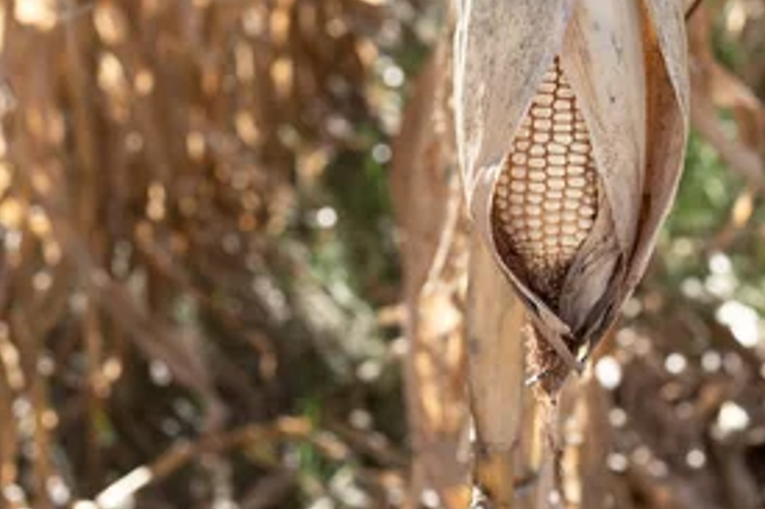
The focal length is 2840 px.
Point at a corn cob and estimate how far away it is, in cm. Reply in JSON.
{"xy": [546, 187], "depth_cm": 101.1}
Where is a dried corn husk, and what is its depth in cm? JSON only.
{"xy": [568, 59], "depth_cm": 99.4}
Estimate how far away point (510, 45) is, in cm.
97.7
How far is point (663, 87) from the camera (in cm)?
101.7
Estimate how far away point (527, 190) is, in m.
1.01
